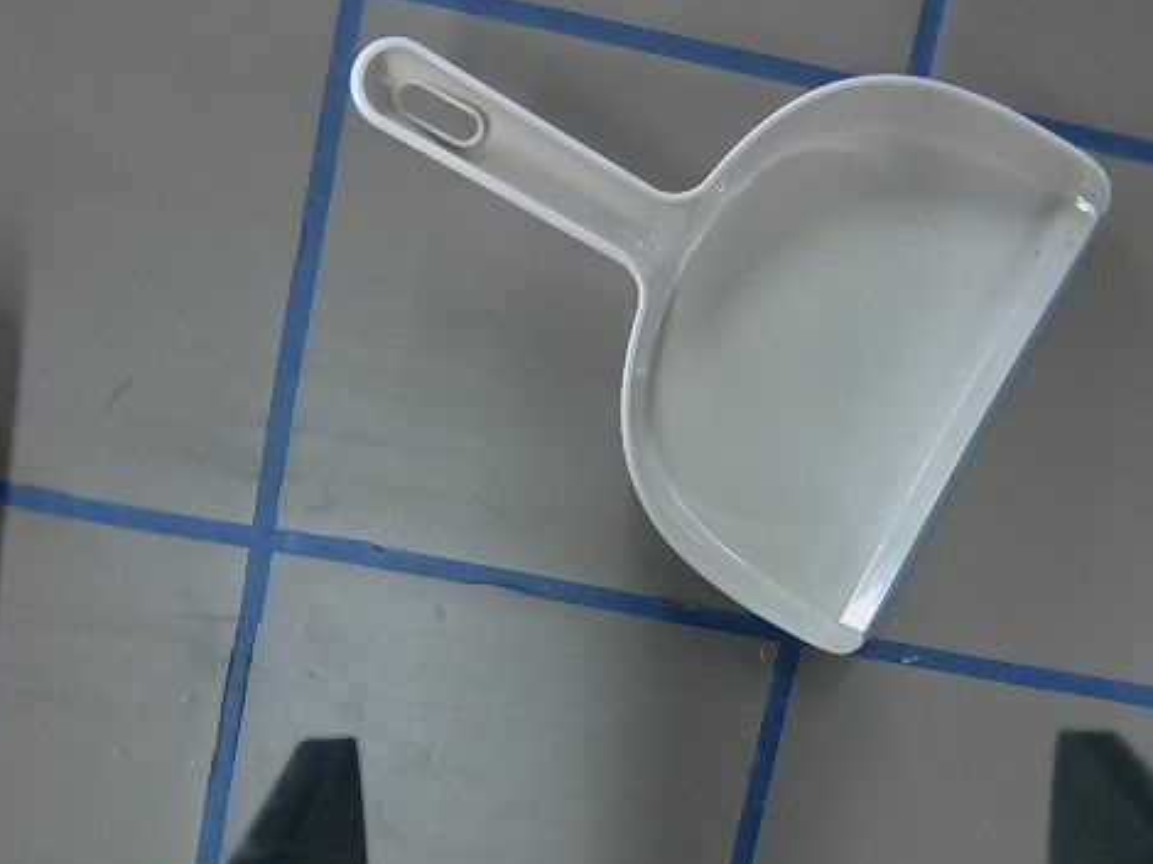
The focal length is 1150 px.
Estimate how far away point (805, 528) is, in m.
0.51
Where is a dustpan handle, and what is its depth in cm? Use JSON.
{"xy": [415, 96], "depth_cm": 46.0}
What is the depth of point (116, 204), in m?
0.48
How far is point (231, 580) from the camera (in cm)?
50.5
